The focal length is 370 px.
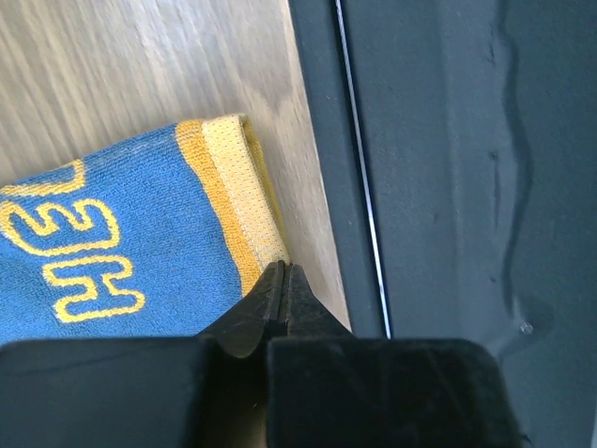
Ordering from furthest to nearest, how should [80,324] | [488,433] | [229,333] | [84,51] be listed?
[80,324] > [84,51] > [229,333] > [488,433]

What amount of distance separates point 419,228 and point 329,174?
0.056 metres

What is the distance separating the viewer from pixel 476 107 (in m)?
0.172

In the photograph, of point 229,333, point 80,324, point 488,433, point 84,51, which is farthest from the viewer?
point 80,324

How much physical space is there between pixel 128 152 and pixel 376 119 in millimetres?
110

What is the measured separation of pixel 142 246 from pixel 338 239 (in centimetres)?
9.6

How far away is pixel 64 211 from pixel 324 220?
12.1 centimetres

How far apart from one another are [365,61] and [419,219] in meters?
0.081

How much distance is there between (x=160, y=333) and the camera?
7.56 inches

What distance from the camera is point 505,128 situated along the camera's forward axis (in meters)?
0.176

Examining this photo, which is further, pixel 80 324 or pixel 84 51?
pixel 80 324

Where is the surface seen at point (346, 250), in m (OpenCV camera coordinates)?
(0.026, 0.014, 0.195)

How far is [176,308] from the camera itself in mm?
185

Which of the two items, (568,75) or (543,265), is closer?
(568,75)

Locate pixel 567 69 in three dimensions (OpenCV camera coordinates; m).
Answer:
(0.124, -0.071, 0.168)

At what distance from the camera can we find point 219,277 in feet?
0.567

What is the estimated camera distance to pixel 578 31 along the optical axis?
16.3cm

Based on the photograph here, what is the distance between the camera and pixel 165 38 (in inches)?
6.21

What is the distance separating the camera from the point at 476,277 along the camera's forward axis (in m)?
0.202

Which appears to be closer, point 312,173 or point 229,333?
point 229,333

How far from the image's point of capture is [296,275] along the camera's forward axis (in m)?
0.126

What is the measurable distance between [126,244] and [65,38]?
0.091m

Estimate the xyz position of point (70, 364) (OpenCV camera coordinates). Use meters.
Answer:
(-0.020, 0.013, 0.033)
